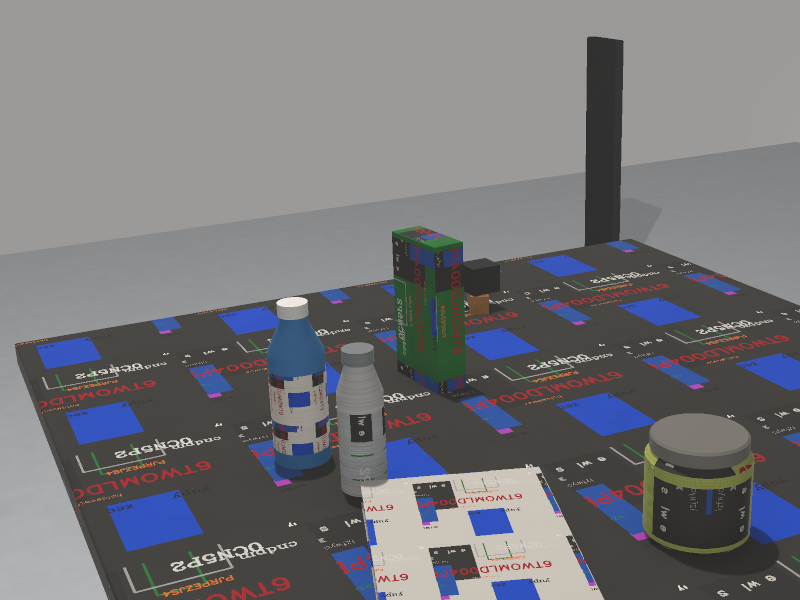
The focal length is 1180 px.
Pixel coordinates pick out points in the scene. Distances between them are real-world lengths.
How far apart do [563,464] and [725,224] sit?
441.5cm

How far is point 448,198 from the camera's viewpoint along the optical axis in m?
6.003

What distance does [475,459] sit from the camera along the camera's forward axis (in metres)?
1.158

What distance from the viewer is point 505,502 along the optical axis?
1028 millimetres

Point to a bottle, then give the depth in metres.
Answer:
(360, 419), 1.068 metres

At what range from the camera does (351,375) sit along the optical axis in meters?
1.063

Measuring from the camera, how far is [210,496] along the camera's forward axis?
43.54 inches

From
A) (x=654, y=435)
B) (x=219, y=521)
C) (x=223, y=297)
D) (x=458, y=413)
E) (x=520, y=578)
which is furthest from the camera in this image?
(x=223, y=297)

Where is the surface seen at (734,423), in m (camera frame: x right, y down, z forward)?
(0.282, 0.104, 0.993)

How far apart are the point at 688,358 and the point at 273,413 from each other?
52.4cm

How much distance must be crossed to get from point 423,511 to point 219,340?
22.37 inches

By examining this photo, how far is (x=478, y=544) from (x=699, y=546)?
0.181 m

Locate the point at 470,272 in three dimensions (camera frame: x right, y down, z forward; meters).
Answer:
(0.093, -0.036, 1.551)

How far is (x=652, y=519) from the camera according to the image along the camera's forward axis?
3.233 ft

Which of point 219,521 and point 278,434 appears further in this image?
point 278,434

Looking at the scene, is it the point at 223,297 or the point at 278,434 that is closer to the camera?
the point at 278,434

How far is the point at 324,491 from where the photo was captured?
3.630ft

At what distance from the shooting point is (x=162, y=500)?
1102 mm

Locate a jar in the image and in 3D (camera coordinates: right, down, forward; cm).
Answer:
(698, 484), at (24.0, 14.8, 94.6)
